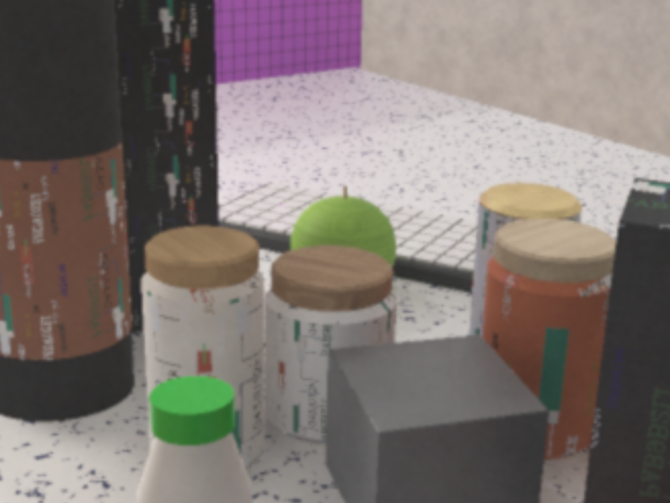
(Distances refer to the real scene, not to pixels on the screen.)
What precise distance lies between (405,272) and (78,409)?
30.4cm

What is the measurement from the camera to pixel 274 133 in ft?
4.292

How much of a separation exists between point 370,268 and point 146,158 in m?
0.190

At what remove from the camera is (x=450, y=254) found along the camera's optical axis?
3.003ft

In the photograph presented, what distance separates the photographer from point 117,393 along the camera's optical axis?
706 mm

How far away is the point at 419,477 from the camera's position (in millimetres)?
548

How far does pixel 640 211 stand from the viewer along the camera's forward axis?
469 mm

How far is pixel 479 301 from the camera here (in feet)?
2.392

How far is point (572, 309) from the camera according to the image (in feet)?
2.000

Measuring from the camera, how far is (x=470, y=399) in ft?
1.851

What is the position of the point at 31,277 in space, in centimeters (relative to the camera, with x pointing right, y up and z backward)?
(-16.3, -1.5, -65.6)

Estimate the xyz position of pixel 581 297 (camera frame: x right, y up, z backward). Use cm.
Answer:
(13.3, -2.5, -60.8)
